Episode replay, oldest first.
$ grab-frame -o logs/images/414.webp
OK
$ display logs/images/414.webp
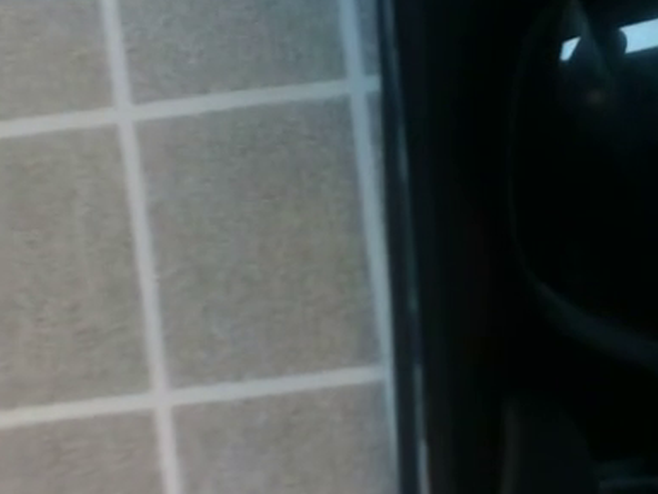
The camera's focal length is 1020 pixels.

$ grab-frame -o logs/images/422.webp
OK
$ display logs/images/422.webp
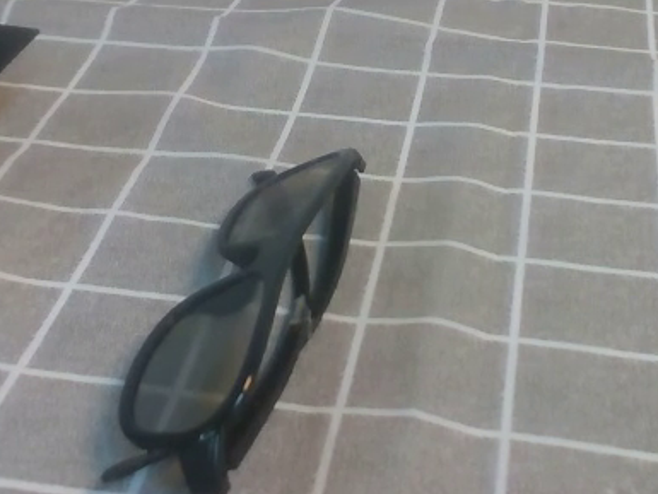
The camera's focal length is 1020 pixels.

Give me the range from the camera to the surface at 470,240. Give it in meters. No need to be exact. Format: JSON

{"value_m": 0.36}

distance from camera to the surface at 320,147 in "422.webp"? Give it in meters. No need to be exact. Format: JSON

{"value_m": 0.40}

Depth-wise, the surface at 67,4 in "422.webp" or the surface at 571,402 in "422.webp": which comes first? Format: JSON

{"value": "surface at 571,402 in \"422.webp\""}

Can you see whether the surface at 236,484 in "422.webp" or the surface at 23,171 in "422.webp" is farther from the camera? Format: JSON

{"value": "surface at 23,171 in \"422.webp\""}

